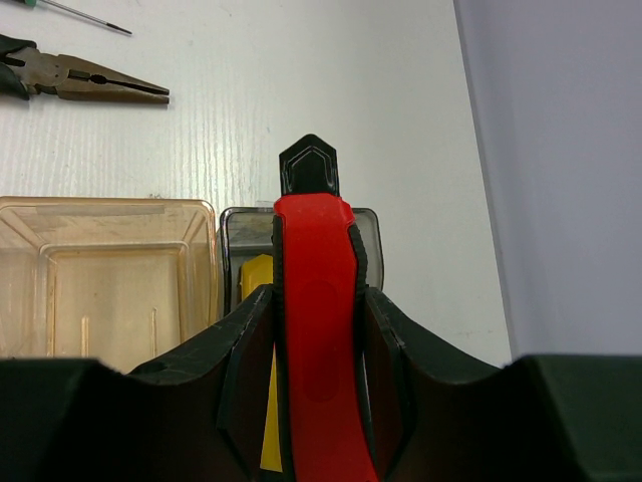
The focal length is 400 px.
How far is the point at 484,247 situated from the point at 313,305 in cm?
24.4

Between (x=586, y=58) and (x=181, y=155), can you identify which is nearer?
(x=181, y=155)

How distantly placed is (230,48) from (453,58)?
0.691 feet

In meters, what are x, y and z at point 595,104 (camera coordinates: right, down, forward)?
(0.199, -0.096, 0.280)

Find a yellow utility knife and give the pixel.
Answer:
(261, 269)

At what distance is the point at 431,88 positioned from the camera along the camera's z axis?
1.107 ft

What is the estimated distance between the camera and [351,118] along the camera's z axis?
11.56 inches

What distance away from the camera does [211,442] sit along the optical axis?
65 millimetres

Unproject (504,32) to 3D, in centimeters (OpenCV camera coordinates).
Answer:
(16.9, -18.7, 35.4)

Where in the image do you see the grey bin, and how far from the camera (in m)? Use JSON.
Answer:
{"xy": [368, 228], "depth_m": 0.203}

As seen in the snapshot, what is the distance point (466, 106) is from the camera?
35.1 centimetres

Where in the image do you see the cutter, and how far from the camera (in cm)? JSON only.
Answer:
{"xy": [317, 301], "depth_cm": 11.9}

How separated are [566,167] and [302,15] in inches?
9.12

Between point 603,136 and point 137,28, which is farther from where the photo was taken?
point 603,136

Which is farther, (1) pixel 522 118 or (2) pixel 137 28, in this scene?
(1) pixel 522 118

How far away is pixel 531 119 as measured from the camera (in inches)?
12.89

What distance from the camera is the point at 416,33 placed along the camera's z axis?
1.132 feet

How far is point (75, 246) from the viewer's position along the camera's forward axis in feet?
0.658

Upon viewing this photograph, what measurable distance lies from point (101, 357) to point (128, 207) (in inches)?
3.44

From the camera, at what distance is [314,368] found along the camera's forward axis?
119 millimetres
